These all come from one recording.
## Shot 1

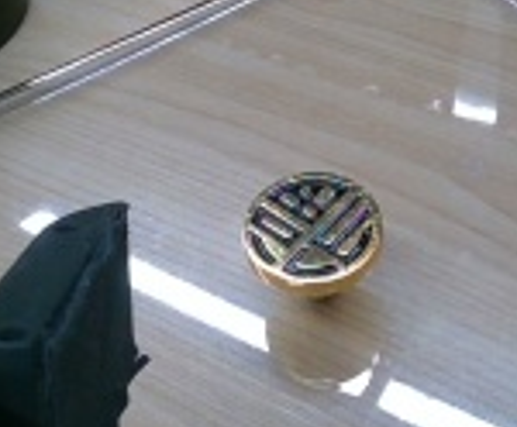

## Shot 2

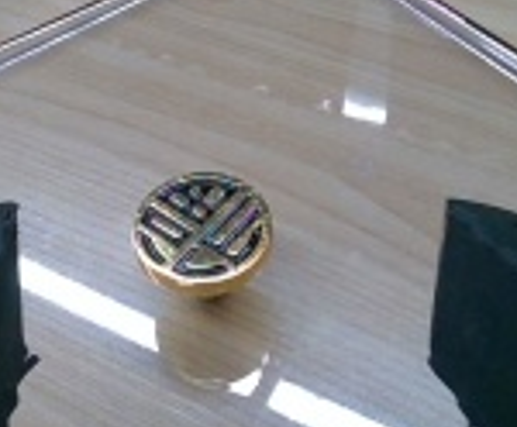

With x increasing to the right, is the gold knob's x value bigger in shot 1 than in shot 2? Yes
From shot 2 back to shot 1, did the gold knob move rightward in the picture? Yes
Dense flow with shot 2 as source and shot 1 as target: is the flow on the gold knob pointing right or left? Right
